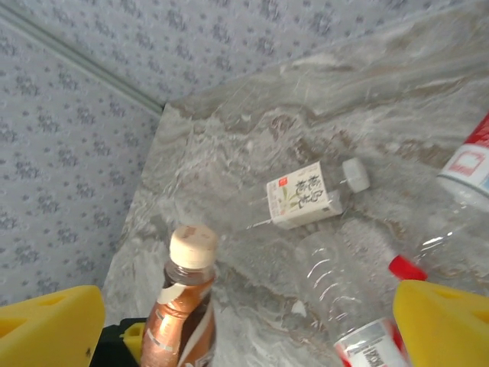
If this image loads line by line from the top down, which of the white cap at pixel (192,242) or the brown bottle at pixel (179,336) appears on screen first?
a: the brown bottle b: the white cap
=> b
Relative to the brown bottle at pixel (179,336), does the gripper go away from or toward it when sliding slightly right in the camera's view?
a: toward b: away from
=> b
